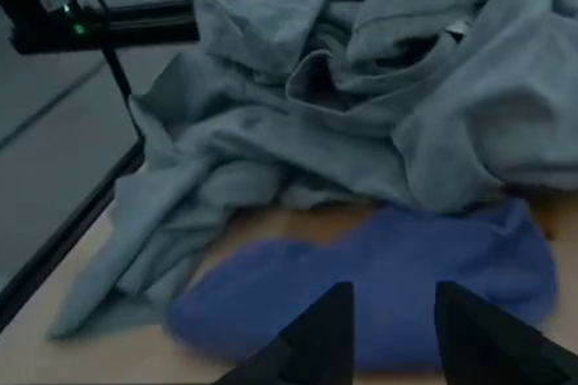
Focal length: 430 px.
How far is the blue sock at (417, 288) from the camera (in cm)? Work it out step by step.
True size ≈ 15.3 cm
Endpoints: (173, 304), (555, 279)
Apparent size = √((555 − 173)² + (304 − 279)²) = 383 px
Distance from the camera = focal length × true size ÷ apparent size = 430 × 15.3 ÷ 383 = 17.2 cm
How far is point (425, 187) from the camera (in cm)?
17.9
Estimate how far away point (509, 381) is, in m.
0.065
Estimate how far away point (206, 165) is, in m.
0.205
